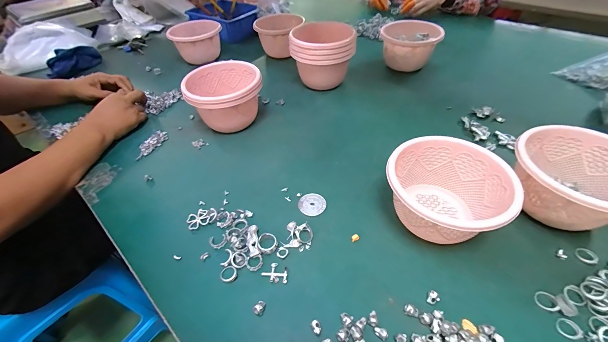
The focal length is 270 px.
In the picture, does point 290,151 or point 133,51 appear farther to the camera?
point 133,51

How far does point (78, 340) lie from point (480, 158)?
1.326 metres

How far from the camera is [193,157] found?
0.514 m

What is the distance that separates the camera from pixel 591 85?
598 mm

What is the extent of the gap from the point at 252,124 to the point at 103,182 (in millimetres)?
292

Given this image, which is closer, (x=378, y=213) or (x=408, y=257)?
(x=408, y=257)

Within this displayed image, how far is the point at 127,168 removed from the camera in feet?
1.645

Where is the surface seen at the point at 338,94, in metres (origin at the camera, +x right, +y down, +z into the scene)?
(0.084, -0.184, 0.648)

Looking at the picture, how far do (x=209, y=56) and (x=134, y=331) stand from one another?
82.4cm

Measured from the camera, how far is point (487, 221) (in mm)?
290

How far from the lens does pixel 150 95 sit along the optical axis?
0.679 metres

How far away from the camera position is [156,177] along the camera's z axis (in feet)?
1.572

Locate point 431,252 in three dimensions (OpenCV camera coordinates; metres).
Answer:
(0.168, 0.107, 0.356)

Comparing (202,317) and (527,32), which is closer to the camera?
(202,317)

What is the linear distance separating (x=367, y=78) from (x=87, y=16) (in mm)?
986

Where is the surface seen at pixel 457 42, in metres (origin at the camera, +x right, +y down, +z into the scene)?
(0.482, -0.403, 0.843)

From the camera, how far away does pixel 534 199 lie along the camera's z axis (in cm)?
35.3

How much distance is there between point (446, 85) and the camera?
0.641m

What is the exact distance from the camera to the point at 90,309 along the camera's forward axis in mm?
976

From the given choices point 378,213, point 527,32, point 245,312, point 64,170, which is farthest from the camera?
point 527,32

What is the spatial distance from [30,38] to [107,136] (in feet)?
1.642

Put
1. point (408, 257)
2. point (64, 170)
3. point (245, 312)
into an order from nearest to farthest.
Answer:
point (245, 312) → point (408, 257) → point (64, 170)

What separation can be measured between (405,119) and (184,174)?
1.476ft
